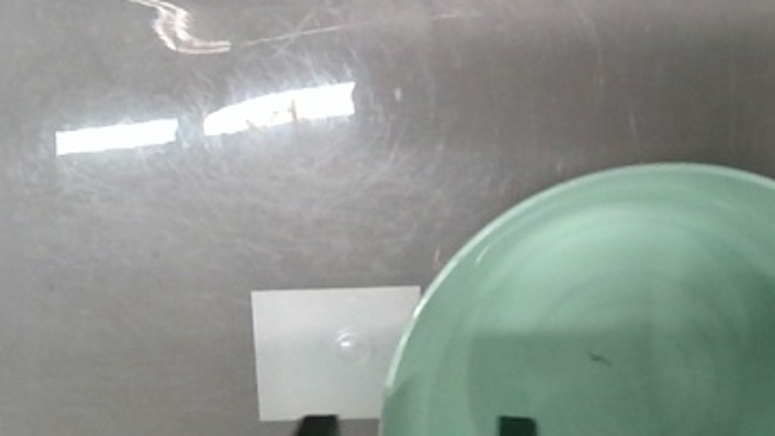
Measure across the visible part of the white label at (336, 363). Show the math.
Actual size ≈ 3.5 cm
Edge pixels: (335, 289), (338, 416)
Apparent size = sqrt((338 - 335)^2 + (416 - 289)^2) = 127 px
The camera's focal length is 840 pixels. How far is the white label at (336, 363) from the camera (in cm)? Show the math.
Depth = focal length * actual size / apparent size = 840 * 3.5 / 127 = 23.1 cm
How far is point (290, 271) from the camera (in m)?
0.22
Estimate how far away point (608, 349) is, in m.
0.22
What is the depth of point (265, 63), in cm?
21.4
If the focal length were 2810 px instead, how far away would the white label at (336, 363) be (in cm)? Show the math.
Depth = focal length * actual size / apparent size = 2810 * 3.5 / 127 = 77.4 cm
